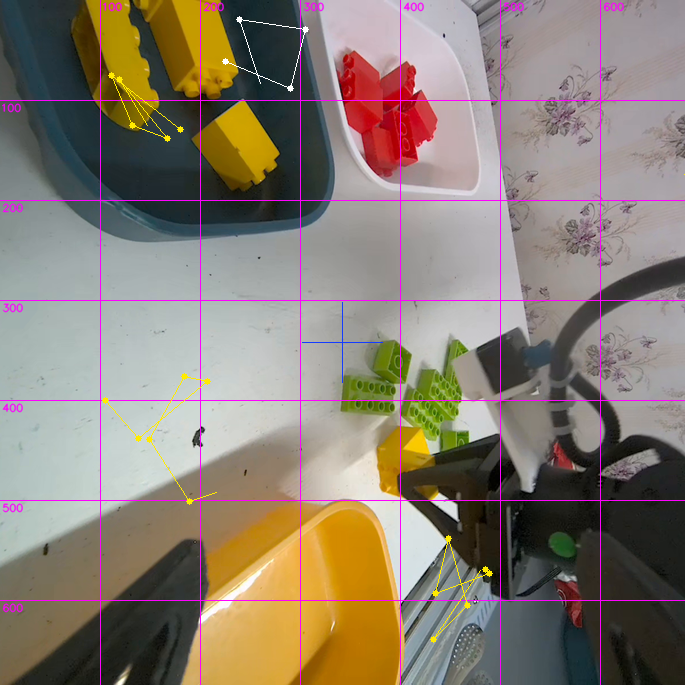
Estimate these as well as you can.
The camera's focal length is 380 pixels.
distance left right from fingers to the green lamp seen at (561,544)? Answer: Right by 102 millimeters
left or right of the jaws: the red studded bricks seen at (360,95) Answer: Left
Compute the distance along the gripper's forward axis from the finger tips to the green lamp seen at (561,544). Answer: 96 millimeters
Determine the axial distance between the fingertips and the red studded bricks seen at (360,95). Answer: 356 millimeters
